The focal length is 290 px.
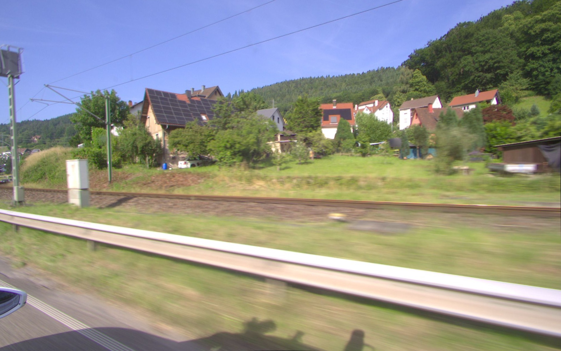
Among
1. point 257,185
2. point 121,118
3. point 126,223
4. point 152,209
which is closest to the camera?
point 126,223

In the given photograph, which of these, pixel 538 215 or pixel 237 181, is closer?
pixel 538 215

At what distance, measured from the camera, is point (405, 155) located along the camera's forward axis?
1398 inches

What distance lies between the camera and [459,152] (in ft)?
57.5

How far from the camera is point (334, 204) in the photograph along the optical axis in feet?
27.4

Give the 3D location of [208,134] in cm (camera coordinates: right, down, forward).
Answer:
(-760, -465, 3022)

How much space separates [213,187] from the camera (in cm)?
1863

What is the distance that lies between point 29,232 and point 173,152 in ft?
94.3

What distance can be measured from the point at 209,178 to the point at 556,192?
18.4 meters

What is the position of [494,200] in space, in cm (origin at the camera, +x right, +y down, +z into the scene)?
(748, 66, 1004)

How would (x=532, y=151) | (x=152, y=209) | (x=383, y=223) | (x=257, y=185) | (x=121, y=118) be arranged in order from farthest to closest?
(x=121, y=118) > (x=532, y=151) > (x=257, y=185) > (x=152, y=209) > (x=383, y=223)

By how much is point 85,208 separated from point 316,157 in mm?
28391

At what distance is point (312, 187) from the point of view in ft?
53.8

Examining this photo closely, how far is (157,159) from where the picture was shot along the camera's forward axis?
33.9 m

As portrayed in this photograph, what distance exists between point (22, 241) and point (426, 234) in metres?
8.38

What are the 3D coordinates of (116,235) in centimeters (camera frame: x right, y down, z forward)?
(-266, 85, 463)

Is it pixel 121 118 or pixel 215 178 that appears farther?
pixel 121 118

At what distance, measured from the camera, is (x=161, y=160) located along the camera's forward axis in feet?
112

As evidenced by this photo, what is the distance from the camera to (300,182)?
17.2 meters

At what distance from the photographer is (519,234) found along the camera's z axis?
4.88 meters

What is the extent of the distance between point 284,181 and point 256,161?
17721mm

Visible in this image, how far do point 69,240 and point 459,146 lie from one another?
18.1 meters
